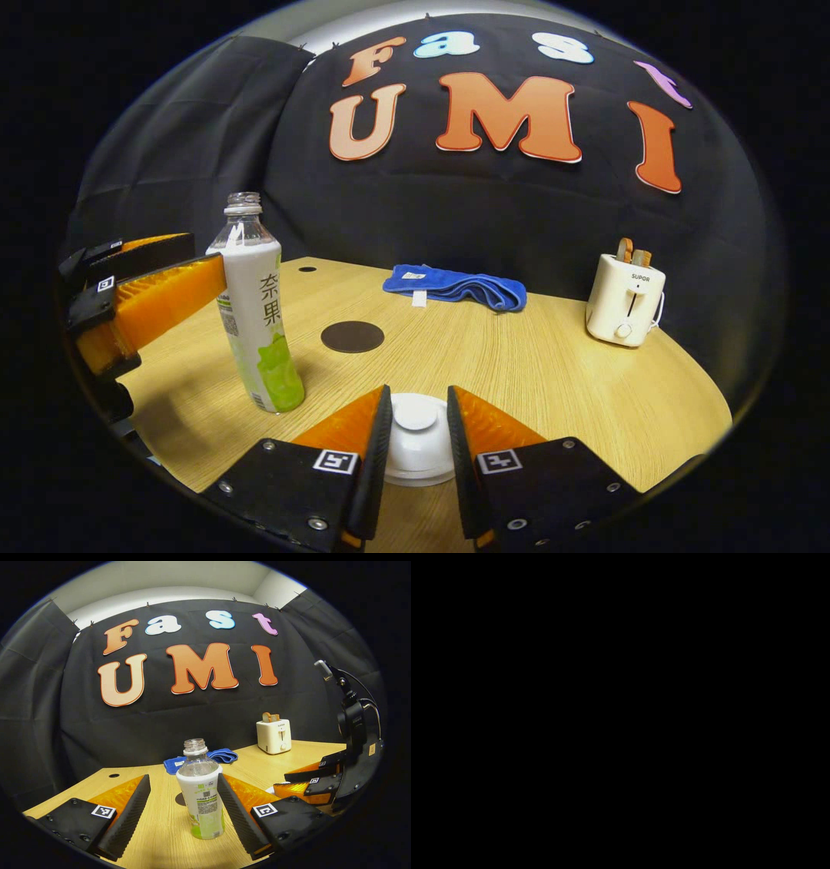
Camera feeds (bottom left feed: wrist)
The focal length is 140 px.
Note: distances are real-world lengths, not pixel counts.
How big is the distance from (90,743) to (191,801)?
736 mm

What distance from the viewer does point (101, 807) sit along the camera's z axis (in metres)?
0.051

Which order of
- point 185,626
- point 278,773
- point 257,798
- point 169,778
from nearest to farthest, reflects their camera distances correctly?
point 257,798 → point 278,773 → point 169,778 → point 185,626

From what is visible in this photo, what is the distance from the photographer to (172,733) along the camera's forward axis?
637 millimetres

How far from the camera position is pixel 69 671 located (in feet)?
1.789

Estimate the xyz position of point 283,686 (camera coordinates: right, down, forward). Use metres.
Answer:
(0.506, -0.198, 0.751)

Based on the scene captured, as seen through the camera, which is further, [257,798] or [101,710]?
[101,710]

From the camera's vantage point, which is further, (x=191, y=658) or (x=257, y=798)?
(x=191, y=658)

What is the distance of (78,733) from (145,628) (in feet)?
2.888

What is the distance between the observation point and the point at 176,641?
0.666 meters

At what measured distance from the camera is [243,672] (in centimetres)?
69.6

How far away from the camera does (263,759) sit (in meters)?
0.519

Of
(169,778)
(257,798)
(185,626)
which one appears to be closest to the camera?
(257,798)

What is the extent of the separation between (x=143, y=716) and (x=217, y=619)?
880 mm

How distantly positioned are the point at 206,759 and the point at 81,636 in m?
1.431

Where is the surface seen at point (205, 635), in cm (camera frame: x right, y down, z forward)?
(2.4, -53.7, 69.4)

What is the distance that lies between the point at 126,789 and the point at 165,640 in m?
0.826

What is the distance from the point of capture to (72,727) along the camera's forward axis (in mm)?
512

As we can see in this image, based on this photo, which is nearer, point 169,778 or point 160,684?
point 169,778

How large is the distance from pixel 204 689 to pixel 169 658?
262 millimetres

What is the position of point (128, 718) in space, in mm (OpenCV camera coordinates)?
(-375, 17, 592)

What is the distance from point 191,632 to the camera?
0.692 metres

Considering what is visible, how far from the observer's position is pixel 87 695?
556 mm
